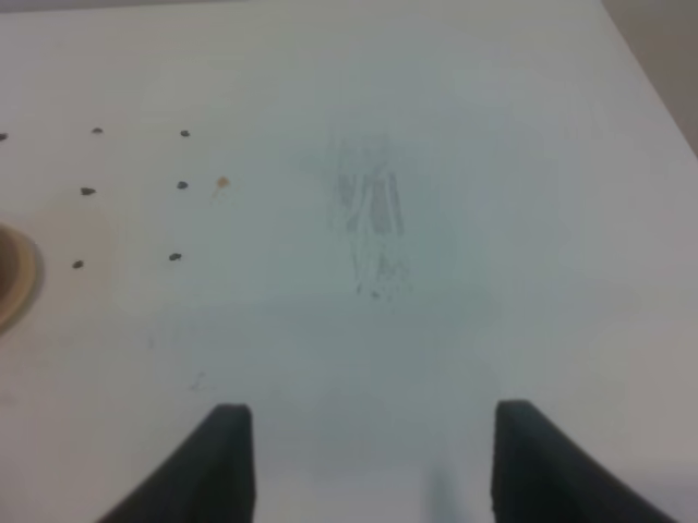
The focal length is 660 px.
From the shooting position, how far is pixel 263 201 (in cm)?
49.7

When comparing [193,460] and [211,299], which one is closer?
[193,460]

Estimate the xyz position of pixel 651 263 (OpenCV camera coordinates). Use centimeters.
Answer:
(20.6, 0.0, 46.1)

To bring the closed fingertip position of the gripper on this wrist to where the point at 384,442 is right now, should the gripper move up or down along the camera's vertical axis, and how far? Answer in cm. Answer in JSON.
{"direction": "down", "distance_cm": 7.2}

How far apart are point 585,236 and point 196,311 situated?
275 mm

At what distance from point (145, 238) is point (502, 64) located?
1.154ft

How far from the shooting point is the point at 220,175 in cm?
51.4

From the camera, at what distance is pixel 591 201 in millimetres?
498

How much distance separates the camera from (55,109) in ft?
1.844

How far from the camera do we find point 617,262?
1.514ft

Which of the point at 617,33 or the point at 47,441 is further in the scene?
the point at 617,33

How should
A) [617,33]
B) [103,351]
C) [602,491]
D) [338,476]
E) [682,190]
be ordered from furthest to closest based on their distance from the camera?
[617,33], [682,190], [103,351], [338,476], [602,491]

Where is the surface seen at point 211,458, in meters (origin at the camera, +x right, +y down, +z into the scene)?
(-0.020, 0.028, 0.095)

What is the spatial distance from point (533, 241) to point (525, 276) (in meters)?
0.033

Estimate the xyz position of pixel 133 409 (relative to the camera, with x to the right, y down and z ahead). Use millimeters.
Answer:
(-127, 85, 391)

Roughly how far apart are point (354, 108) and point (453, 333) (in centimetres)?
23.7

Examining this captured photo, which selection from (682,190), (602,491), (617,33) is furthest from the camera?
(617,33)

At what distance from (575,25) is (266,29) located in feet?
0.974

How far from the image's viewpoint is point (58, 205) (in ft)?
1.614

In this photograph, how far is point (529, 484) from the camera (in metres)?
0.098

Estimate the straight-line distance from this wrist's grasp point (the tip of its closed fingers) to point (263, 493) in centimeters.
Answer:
26.4

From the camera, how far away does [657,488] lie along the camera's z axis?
0.363 m

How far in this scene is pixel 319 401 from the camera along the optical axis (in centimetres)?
39.4

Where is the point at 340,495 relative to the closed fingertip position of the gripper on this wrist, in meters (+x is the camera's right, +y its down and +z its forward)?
(-0.008, 0.095, 0.240)

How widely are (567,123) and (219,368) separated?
348 mm

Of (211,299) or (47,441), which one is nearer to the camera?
(47,441)

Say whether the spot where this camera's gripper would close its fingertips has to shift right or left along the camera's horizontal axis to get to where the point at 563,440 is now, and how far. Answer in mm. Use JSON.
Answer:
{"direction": "right", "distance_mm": 28}
